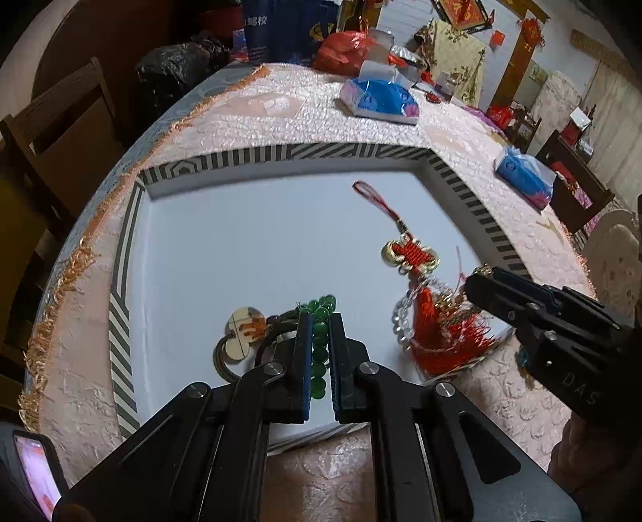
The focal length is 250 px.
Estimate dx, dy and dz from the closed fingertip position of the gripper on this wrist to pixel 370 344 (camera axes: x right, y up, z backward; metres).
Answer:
(0.036, -0.020, -0.028)

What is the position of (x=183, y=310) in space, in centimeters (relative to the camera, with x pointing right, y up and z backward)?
(-9.2, -3.3, -15.0)

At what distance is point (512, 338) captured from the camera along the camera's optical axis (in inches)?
6.85

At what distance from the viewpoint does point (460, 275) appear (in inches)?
8.00

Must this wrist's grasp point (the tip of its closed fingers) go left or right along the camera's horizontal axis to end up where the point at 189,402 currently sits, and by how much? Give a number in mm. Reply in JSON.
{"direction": "left", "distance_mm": 39}

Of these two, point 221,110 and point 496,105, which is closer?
point 221,110

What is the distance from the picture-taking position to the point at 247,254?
0.597ft

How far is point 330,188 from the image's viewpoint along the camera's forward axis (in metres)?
0.237

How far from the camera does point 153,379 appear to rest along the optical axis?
0.394ft

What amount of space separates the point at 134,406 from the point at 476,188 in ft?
1.485

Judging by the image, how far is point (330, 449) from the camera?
117 mm

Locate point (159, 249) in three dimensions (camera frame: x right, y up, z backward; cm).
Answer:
(-12.8, 1.1, -17.2)

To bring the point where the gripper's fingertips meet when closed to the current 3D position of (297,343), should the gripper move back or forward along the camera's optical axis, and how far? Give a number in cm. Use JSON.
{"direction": "back", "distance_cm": 3.5}

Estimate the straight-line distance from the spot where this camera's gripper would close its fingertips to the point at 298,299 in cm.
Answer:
4.2

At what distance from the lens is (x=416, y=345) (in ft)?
0.517

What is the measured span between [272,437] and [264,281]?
0.105 metres

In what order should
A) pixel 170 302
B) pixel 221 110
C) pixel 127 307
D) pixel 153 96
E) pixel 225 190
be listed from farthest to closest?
pixel 153 96
pixel 221 110
pixel 225 190
pixel 170 302
pixel 127 307

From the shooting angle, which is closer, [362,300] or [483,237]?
[362,300]

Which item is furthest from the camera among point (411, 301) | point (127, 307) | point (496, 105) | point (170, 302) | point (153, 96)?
point (496, 105)

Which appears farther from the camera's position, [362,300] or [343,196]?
[343,196]

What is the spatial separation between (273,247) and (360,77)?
37.5 centimetres

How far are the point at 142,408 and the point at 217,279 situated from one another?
105 millimetres

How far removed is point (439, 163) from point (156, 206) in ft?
1.034

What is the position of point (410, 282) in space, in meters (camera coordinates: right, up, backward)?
(0.076, -0.016, -0.190)

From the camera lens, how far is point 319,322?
12.5cm

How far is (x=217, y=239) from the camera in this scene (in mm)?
186

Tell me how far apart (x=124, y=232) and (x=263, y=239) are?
4.37 inches
